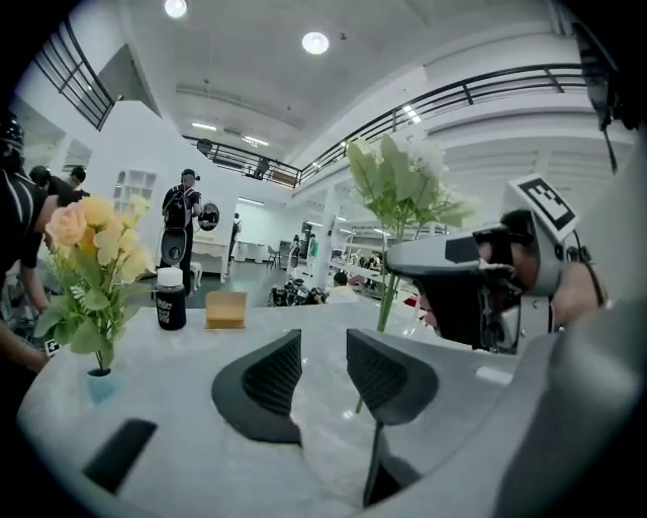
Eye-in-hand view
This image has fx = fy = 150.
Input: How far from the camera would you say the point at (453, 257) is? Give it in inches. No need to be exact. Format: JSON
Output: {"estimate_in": 4}
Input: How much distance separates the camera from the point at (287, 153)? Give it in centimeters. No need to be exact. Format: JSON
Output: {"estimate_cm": 492}
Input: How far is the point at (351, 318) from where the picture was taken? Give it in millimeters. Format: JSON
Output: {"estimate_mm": 629}
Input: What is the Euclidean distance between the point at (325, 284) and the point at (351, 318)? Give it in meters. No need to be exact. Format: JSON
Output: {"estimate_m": 2.52}
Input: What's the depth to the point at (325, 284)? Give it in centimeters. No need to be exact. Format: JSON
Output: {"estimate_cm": 313}
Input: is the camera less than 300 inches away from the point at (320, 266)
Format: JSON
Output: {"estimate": true}
